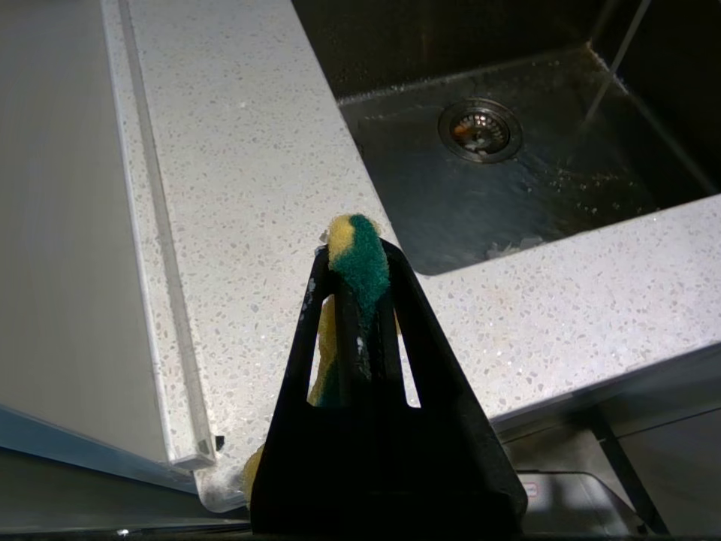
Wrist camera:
- Which would the camera see as farther away: the spot at pixel x=590, y=291 or the spot at pixel x=680, y=443?
- the spot at pixel x=680, y=443
- Which is nearest the camera out of the spot at pixel x=596, y=122 and the spot at pixel x=680, y=257?
- the spot at pixel x=680, y=257
- Estimate how far from the lens the spot at pixel x=139, y=383 is.
- 9.1 inches
- Judging from the image, how far is the spot at pixel x=680, y=257 from the spot at pixel x=435, y=35?
- 18.5 inches
- How far does the spot at pixel x=603, y=113 lie from the point of view of this shot?
- 29.5 inches
